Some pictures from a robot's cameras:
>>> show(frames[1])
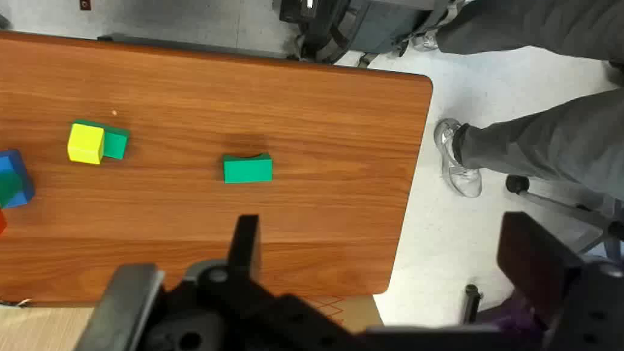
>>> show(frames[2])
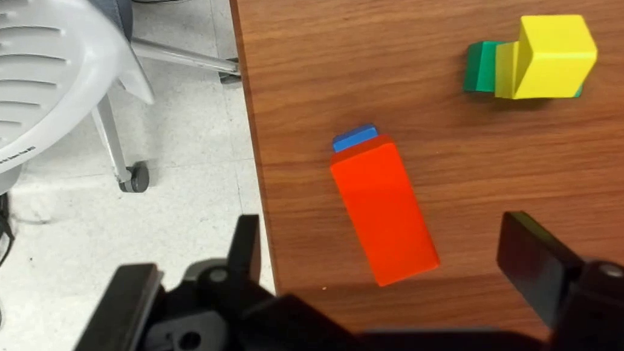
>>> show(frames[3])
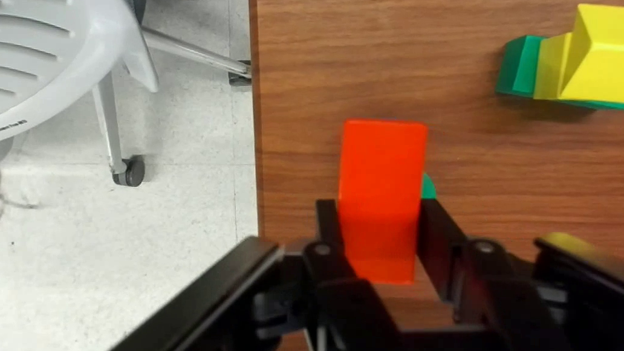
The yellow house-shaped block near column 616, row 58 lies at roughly 178 mm from the camera.
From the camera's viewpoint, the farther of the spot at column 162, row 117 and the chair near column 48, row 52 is the spot at column 162, row 117.
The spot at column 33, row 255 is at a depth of 1138 mm.
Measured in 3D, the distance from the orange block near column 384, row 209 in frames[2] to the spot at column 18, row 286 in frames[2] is 1345 mm.
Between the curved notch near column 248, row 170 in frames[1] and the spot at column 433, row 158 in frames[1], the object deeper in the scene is the spot at column 433, row 158 in frames[1].
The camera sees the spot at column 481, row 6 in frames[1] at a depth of 1055 mm.
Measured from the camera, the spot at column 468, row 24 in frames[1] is 1085 mm away.
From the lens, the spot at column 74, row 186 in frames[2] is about 1120 mm away.
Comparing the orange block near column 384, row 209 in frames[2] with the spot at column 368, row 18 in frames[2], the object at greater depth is the spot at column 368, row 18 in frames[2].
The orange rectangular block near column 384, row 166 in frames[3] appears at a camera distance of 158 mm.
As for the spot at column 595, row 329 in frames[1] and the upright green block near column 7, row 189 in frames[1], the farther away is the upright green block near column 7, row 189 in frames[1].
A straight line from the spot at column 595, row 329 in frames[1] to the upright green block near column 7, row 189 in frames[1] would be 544 mm long.
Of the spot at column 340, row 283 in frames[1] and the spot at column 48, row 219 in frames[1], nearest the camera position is the spot at column 48, row 219 in frames[1].
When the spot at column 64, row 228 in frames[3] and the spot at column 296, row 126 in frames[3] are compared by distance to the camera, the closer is the spot at column 296, row 126 in frames[3].
